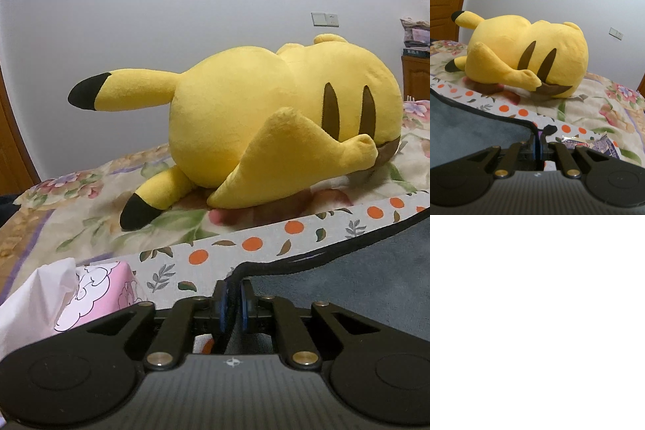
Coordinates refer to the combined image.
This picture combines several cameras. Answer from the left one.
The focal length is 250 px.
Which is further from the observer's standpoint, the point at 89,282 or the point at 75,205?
the point at 75,205

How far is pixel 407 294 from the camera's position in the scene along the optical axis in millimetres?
139

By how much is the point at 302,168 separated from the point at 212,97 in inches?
5.45

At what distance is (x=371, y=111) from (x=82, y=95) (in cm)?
41.0

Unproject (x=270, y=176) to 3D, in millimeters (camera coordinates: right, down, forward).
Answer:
(59, -42, 257)

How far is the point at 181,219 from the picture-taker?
34.9 cm

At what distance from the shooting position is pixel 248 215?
1.048ft

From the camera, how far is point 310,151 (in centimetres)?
23.4

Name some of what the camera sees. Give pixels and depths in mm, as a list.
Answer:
- pink tissue box (99, 297): 150 mm
- orange-dotted cloth (265, 244): 244 mm

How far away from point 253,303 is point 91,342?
0.236 feet

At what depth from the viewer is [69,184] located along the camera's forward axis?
57.2 cm

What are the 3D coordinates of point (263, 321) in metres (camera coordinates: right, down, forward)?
(0.020, 0.044, 0.095)

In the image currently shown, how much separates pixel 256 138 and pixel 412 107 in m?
0.76

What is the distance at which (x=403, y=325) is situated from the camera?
0.397 ft

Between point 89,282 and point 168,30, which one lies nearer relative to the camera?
point 89,282

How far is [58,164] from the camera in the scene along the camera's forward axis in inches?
54.13

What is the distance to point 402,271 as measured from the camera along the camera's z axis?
159 millimetres

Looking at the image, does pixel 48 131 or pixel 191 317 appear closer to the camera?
pixel 191 317
